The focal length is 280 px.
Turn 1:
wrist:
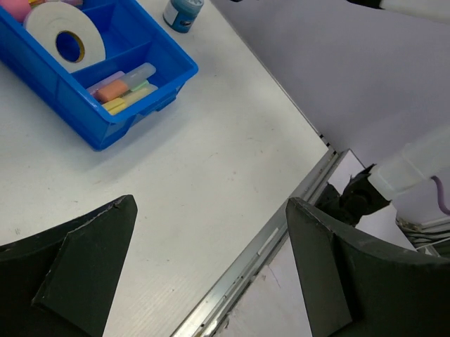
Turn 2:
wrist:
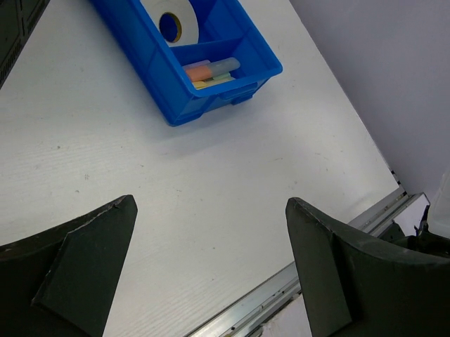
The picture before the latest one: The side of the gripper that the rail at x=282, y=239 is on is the right.
